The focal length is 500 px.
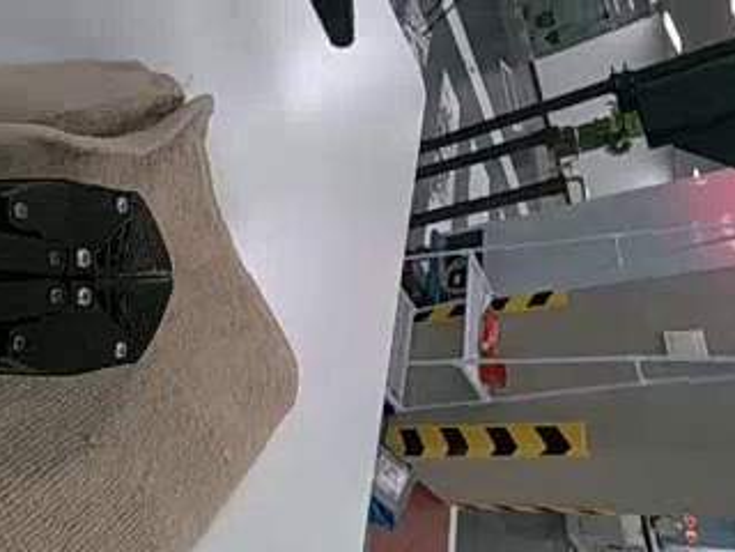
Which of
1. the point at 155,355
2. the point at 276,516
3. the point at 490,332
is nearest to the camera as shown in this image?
the point at 155,355

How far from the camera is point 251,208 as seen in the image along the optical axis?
34.1cm

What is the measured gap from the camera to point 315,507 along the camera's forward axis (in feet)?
1.12

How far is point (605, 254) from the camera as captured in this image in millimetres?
2274

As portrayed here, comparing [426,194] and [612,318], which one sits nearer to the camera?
[612,318]

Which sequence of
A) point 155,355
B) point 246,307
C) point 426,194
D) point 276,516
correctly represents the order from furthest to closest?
point 426,194 → point 276,516 → point 246,307 → point 155,355

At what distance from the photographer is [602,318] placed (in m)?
2.08

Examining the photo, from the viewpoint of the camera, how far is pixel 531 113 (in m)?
1.89

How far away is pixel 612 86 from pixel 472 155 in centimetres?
68.7

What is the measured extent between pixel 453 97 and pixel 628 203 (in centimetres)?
236.9

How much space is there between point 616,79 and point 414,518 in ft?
6.56

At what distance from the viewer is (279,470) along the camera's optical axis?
0.32 meters

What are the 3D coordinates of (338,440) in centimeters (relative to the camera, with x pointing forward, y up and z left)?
(38.0, -12.6, 2.3)

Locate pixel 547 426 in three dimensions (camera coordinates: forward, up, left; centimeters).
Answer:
(190.5, -56.4, -67.1)

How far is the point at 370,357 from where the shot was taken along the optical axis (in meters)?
0.45

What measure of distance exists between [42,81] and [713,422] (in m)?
2.02

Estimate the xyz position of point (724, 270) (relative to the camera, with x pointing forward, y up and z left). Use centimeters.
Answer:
(199.0, 2.2, -137.2)

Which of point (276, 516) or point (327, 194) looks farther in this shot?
point (327, 194)

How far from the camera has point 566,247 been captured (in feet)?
7.83

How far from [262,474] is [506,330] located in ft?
6.78

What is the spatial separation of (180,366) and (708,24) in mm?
7517

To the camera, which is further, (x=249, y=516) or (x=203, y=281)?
(x=249, y=516)

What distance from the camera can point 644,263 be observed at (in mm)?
2153
